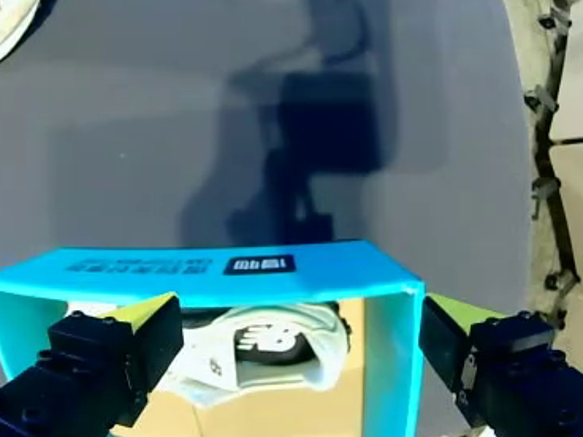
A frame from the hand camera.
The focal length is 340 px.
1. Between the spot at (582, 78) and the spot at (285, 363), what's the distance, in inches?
Roughly 56.5 in in a straight line.
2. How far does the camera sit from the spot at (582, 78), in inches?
Close to 33.8 in.
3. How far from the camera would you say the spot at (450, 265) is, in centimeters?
The camera is 35.8 cm from the spot at (450, 265).
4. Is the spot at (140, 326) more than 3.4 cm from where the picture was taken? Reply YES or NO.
YES.
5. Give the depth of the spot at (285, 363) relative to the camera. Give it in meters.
Roughly 0.295 m from the viewpoint.
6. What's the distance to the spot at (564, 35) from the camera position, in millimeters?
Its depth is about 1035 mm.
